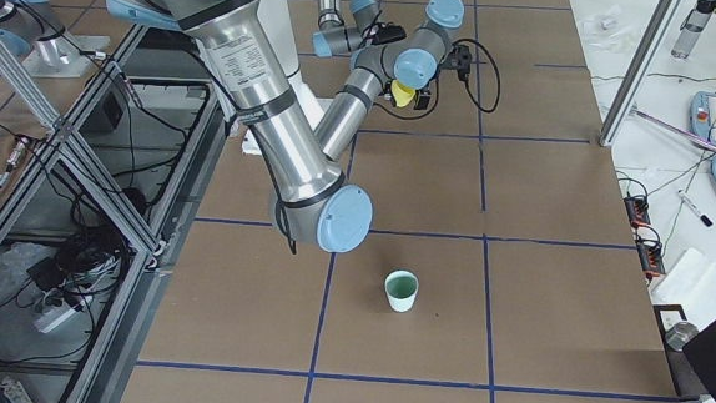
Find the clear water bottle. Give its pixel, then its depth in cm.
(696, 20), 181.0 cm
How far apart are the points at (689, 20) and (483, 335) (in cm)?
163.3
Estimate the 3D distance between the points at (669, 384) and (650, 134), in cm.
98.1
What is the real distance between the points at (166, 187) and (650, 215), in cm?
213.3
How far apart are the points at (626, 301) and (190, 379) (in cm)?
103.5
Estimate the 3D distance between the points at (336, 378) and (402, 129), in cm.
83.1
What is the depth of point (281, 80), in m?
0.672
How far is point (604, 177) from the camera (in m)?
1.365
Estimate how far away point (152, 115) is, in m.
2.538
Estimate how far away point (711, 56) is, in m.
1.906
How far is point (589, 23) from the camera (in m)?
2.018
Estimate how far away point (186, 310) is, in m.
1.115
